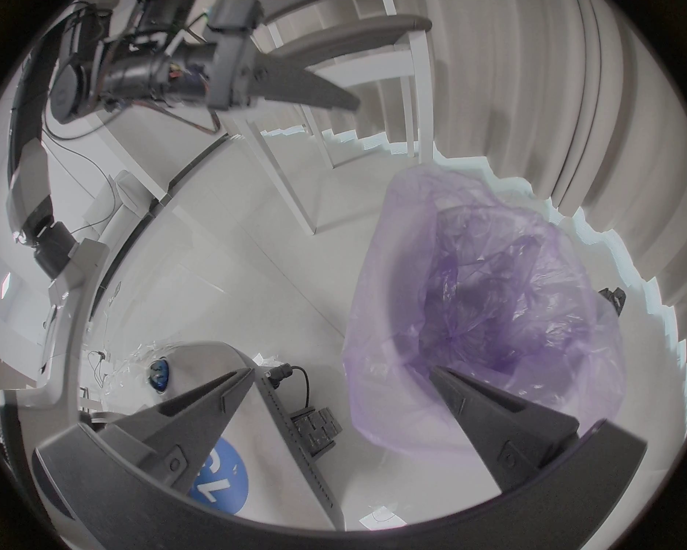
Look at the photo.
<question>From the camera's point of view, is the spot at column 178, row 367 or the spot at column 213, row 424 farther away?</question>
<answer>spot at column 178, row 367</answer>
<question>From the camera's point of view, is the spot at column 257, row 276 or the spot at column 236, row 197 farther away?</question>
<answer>spot at column 236, row 197</answer>
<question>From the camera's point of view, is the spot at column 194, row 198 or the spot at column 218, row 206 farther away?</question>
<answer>spot at column 194, row 198</answer>
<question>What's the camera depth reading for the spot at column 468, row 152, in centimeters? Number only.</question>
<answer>52.8</answer>
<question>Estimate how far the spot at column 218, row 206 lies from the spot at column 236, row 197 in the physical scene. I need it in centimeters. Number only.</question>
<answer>14.5</answer>
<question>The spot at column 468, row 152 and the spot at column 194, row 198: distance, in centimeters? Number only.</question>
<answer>183.4</answer>
